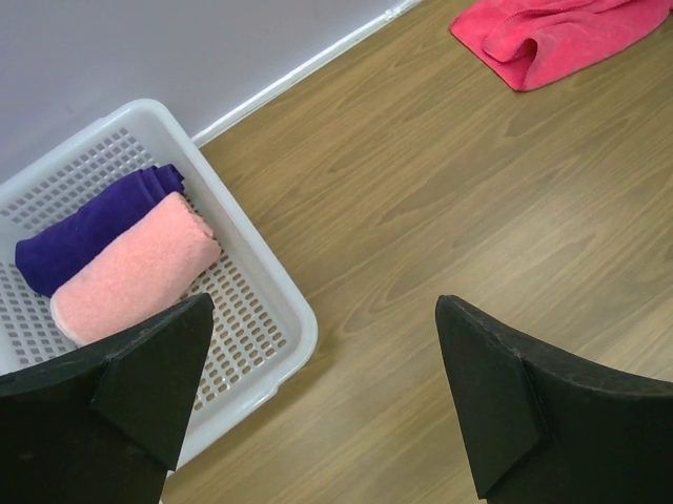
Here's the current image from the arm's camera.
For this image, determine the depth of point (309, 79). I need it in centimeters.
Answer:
55.4 cm
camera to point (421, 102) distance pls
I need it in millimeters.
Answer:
522 mm
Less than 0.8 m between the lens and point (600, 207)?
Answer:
yes
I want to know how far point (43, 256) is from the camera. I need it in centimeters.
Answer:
43.6 cm
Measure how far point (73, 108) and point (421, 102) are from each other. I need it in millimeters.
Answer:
394 mm
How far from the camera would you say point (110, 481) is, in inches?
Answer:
3.4 in
